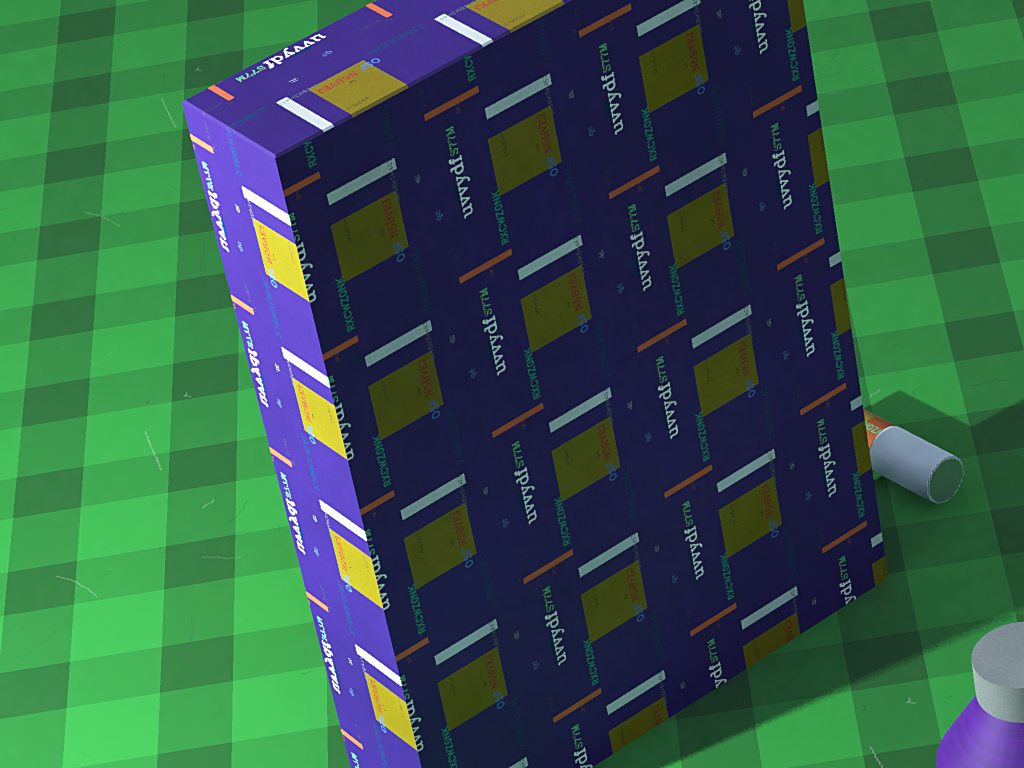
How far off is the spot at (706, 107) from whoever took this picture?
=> 125 centimetres
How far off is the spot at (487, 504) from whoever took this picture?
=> 126 centimetres
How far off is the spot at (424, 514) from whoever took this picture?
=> 125 centimetres
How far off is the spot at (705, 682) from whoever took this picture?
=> 136 centimetres
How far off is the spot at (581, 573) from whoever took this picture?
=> 130 centimetres
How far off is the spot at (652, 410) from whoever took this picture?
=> 129 centimetres
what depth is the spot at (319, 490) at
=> 125 centimetres
